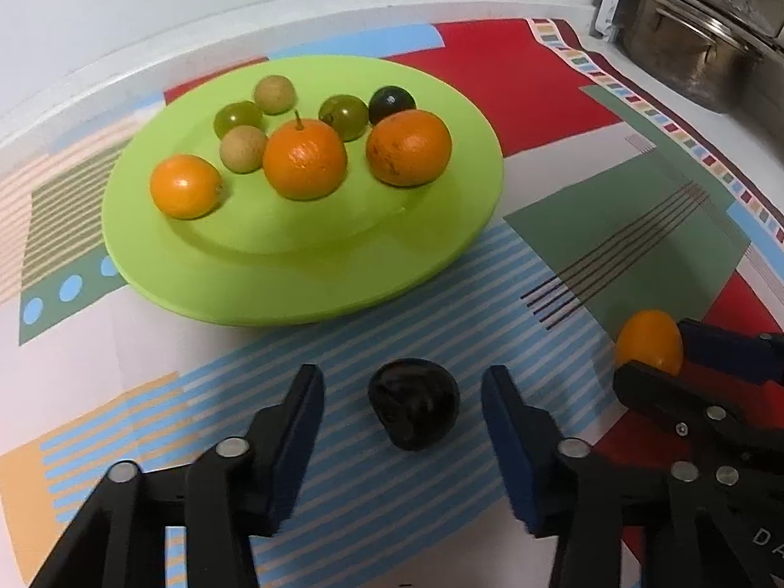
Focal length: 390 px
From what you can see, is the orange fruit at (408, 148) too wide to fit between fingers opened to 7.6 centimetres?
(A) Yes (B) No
(B) No
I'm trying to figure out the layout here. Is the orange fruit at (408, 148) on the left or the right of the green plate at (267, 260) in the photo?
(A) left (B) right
(B) right
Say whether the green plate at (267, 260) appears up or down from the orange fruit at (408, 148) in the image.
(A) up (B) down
(B) down
